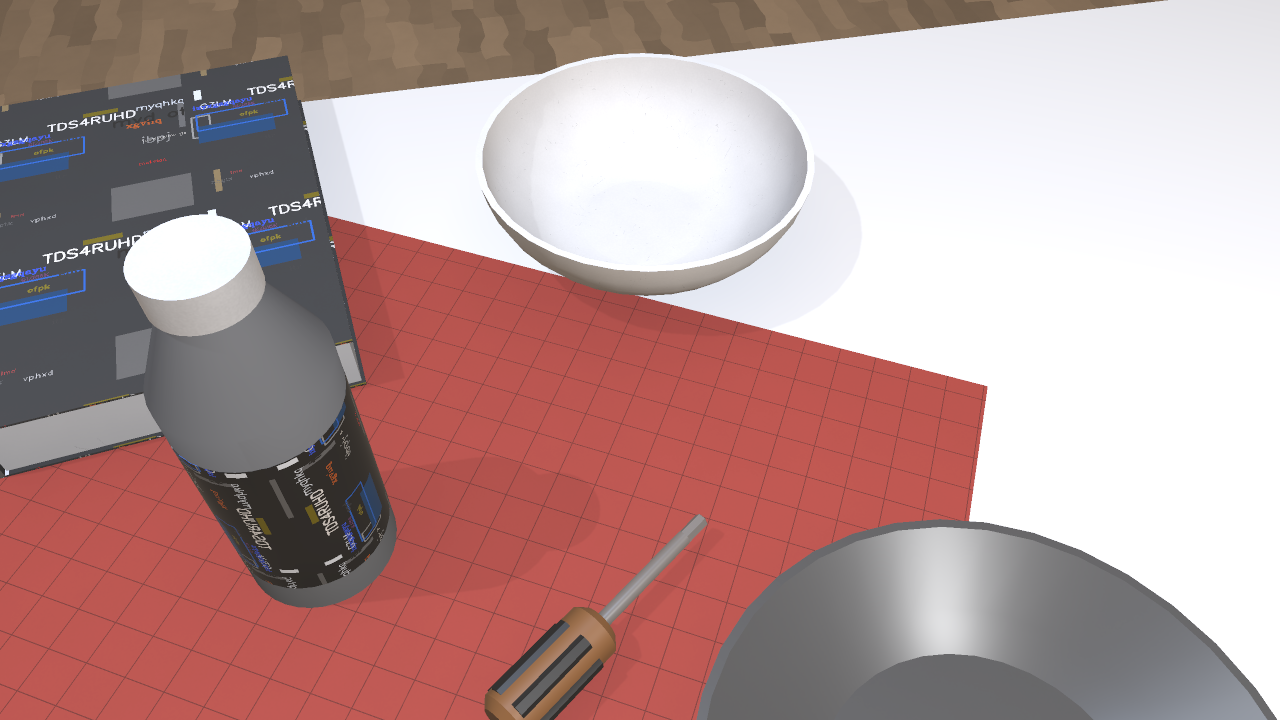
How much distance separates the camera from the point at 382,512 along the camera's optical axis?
33.3 cm

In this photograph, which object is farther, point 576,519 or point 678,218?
point 678,218

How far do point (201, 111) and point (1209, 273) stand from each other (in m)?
0.47

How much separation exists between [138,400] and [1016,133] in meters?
0.43

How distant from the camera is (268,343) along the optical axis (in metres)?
0.26

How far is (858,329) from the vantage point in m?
0.42

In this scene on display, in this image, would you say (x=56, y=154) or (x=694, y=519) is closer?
(x=694, y=519)

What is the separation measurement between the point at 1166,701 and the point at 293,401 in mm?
279

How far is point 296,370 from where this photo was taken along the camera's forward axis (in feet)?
0.86

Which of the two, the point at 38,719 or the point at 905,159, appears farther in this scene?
the point at 905,159

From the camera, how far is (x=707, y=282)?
1.299ft

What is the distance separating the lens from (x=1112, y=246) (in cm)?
45.7

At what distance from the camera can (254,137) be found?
45.2 centimetres

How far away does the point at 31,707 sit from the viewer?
1.027 ft

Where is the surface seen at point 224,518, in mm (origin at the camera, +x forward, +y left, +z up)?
(295, 125, -48)

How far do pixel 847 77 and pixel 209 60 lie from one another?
4.484ft

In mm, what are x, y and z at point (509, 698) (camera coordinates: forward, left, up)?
(297, 40, -103)
